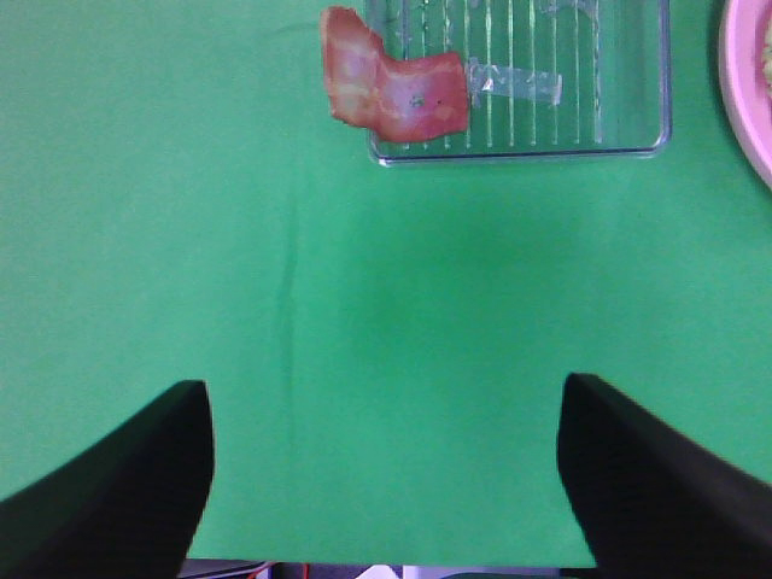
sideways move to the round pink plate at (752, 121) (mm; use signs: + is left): -175
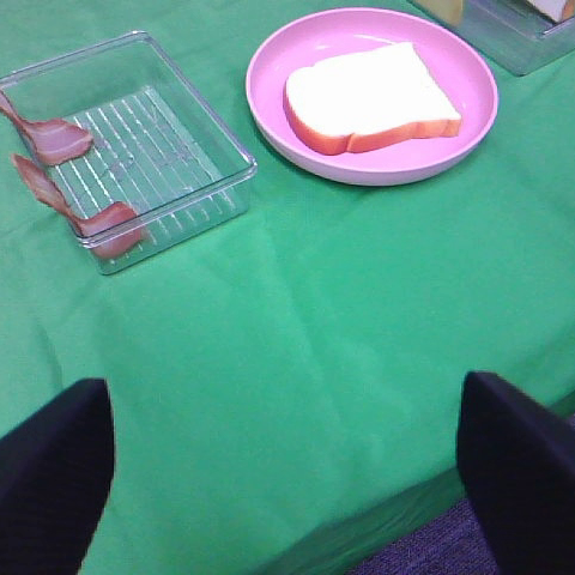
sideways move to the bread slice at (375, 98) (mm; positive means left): -82
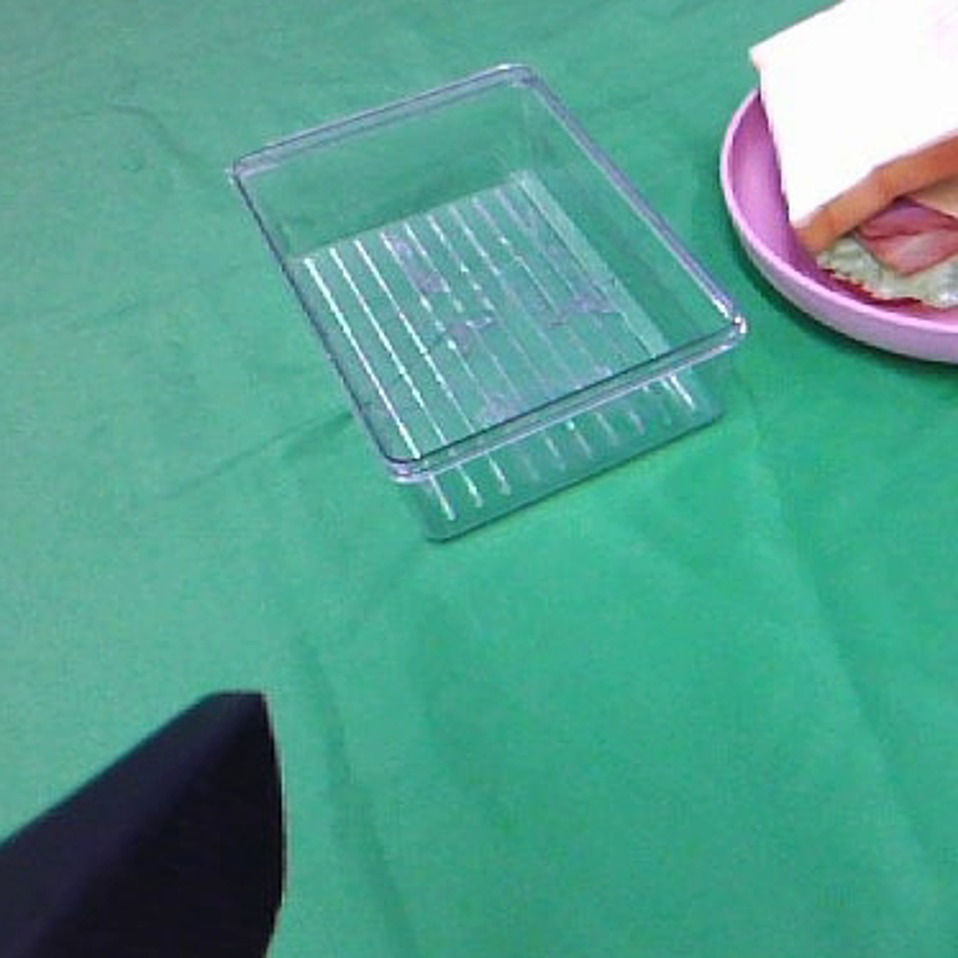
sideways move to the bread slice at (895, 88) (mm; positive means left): -92
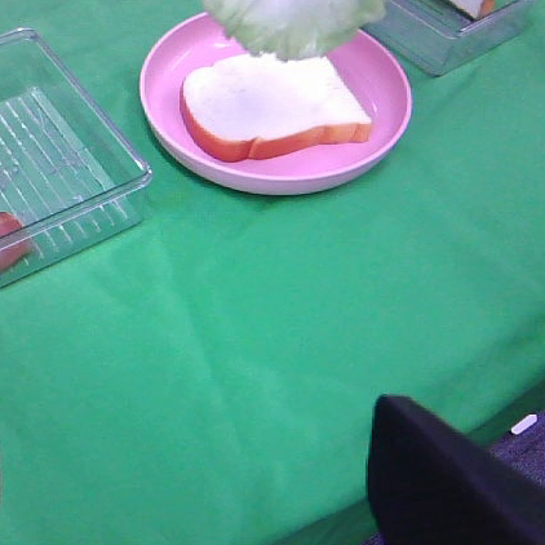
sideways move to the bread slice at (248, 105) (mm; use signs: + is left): -57
